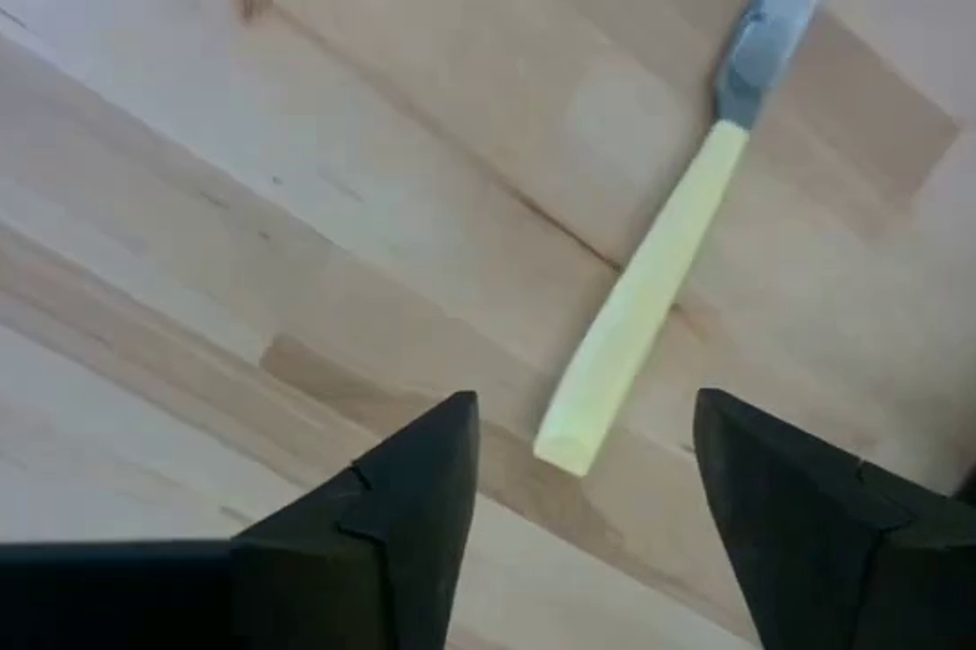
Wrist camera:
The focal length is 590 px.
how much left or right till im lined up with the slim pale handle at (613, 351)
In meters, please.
right by 0.010 m
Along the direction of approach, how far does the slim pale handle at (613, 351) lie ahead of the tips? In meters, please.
0.066 m
